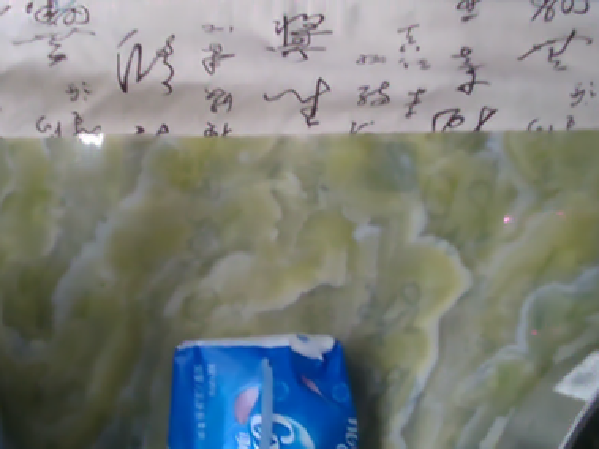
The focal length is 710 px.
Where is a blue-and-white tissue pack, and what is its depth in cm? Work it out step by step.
Pixel: (247, 380)
Endpoints: (170, 406), (354, 411)
Size in the image = √((354 − 170)² + (411 − 406)²) = 184 px
Actual size ≈ 10.4 cm
Depth = focal length × actual size / size in the image = 710 × 10.4 / 184 = 40.1 cm
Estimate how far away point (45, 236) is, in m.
0.44
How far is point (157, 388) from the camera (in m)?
0.43
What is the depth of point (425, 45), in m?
0.45
